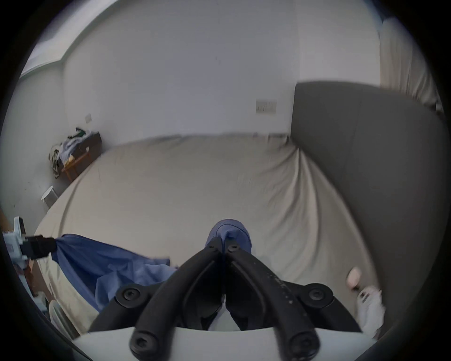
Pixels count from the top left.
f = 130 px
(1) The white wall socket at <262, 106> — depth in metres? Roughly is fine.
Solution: 0.98 m.
